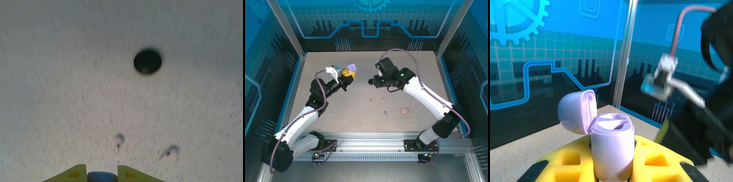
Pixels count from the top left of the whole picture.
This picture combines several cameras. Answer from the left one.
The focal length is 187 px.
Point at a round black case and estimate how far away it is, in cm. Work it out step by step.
Location: (147, 61)
Edges: (135, 67), (160, 55)
Size in pixels = sqrt((160 - 135)^2 + (67 - 55)^2) = 28 px
True size: about 4.8 cm
Depth = focal length * true size / size in pixels = 187 * 4.8 / 28 = 32.1 cm
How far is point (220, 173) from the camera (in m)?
0.287
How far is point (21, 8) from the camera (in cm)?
44.4
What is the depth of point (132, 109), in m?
0.338
